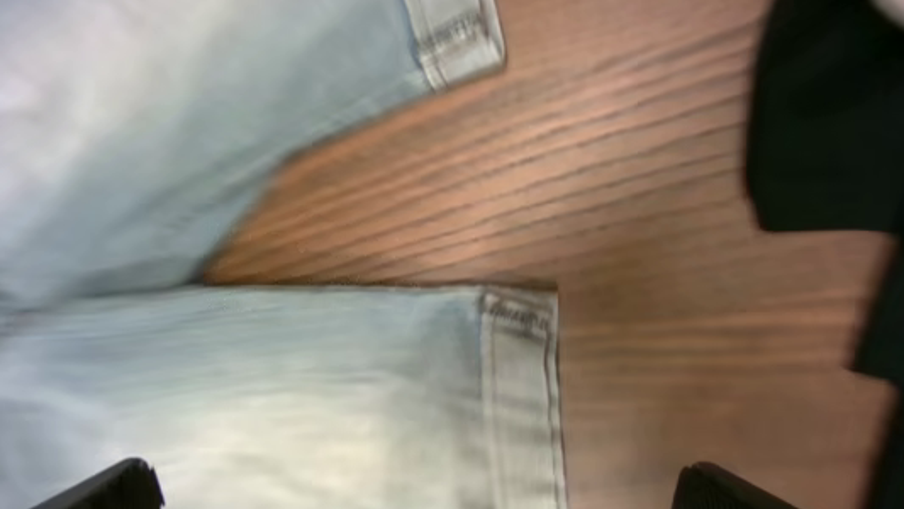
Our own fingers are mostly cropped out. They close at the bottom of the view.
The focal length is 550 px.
how much do we shift the wrist sideways to center the fingers on the black cloth near (852, 158)
17.2 centimeters right

Are my fingertips within 10 centimeters of the denim near (336, 413)?
no

What is the up/down distance the TCP must travel in the tool frame to align with the black cloth near (852, 158)?
2.9 centimeters up

How far should the end effector advance along its axis to be level with the black cloth near (852, 158)?
14.7 centimeters

